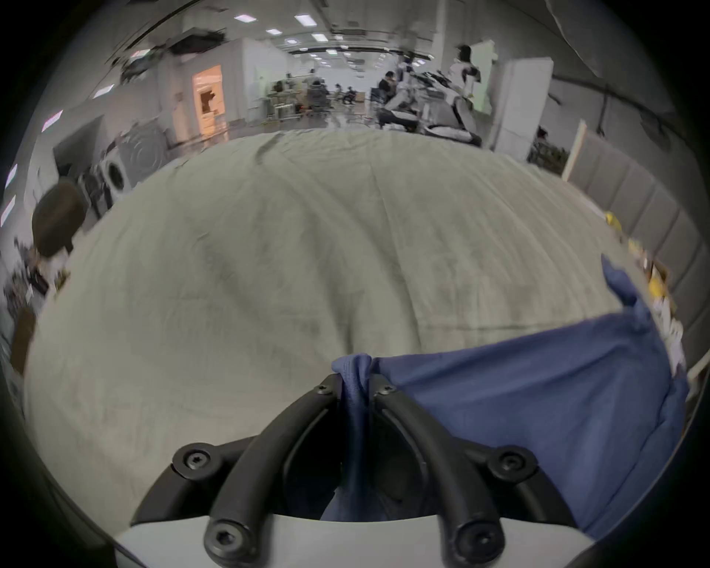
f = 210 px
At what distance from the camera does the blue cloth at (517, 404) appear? 3.5 inches, roughly.
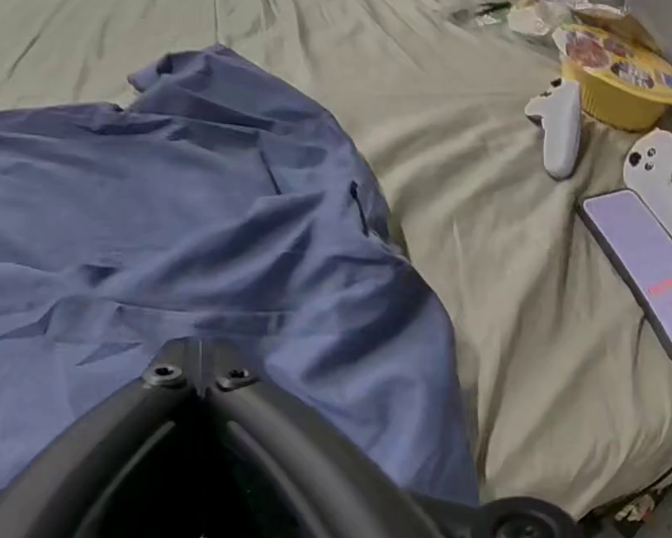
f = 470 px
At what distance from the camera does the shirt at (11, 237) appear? 11.1 inches, roughly.
